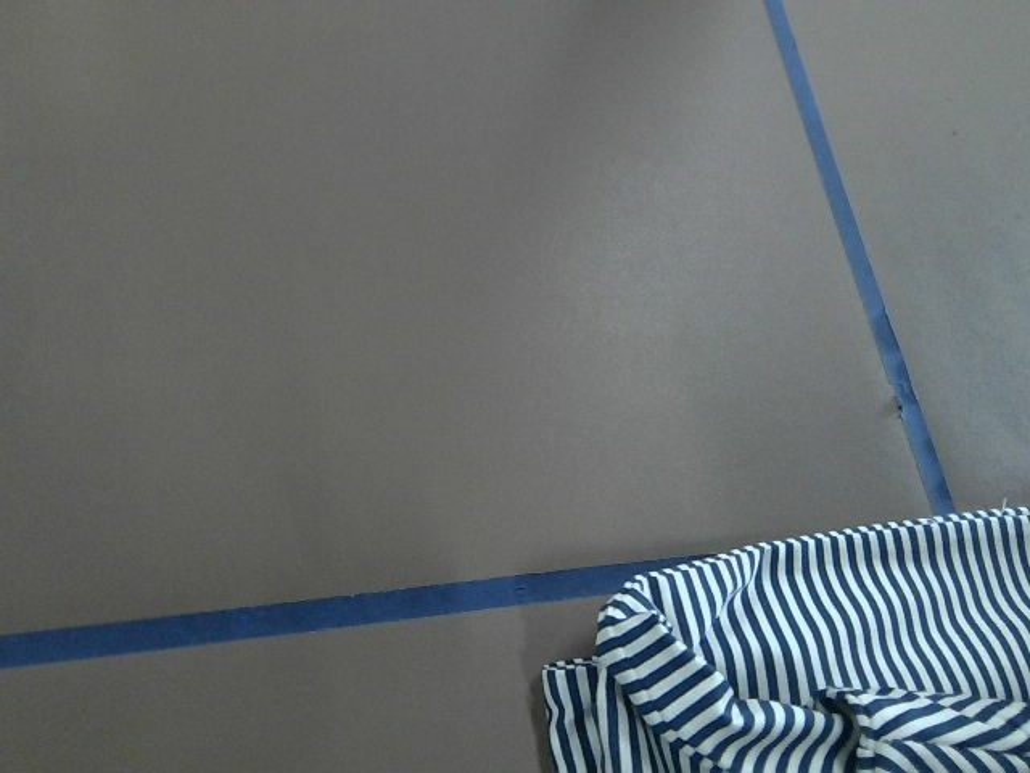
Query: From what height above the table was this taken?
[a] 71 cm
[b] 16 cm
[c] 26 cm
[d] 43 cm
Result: [c] 26 cm
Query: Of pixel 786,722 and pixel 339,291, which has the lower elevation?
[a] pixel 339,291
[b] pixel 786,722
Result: [a] pixel 339,291
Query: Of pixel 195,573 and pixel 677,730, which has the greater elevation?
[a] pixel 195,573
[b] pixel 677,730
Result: [b] pixel 677,730
